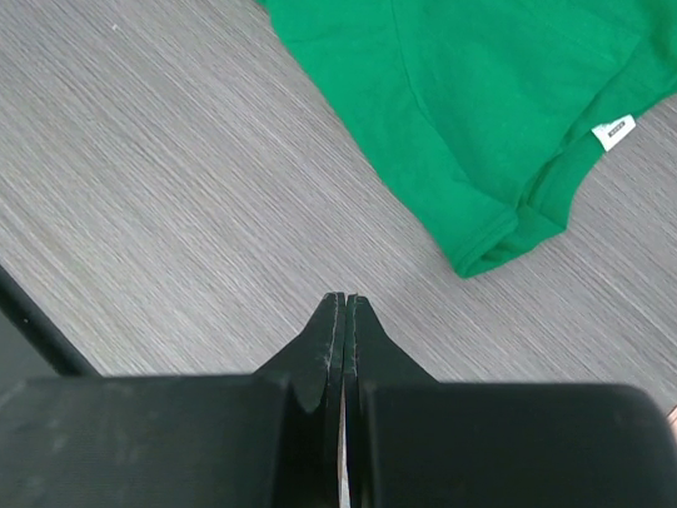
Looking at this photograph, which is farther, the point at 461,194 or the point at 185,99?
the point at 185,99

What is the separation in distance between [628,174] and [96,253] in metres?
0.370

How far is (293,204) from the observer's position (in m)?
0.338

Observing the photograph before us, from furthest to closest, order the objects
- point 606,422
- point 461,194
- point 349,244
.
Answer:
1. point 349,244
2. point 461,194
3. point 606,422

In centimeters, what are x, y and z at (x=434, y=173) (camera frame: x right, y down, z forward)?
(6.2, -5.2, 31.1)

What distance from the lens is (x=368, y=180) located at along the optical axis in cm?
33.6

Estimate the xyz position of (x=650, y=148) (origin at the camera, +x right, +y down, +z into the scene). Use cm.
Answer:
(21.4, -7.2, 32.5)

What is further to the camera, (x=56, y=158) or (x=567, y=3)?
(x=56, y=158)

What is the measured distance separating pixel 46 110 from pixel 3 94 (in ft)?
0.117

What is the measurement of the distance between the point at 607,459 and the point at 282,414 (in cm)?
2.4

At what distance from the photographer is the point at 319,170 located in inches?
13.33

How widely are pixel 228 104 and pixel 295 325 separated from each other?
0.533ft

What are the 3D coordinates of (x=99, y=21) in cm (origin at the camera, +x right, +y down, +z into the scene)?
(-17.5, -17.0, 35.9)

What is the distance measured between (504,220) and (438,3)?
16.3 centimetres

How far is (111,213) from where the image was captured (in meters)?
0.346

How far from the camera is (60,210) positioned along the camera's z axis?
1.144 feet

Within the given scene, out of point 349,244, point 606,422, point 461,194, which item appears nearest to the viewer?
point 606,422

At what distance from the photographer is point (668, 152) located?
32.4 cm

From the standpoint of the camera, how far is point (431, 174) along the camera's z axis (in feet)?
1.023

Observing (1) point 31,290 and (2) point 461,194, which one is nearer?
(2) point 461,194

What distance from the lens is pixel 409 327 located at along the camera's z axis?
32.5 centimetres

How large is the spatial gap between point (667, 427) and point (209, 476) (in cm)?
3.1

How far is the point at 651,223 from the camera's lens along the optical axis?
320 mm
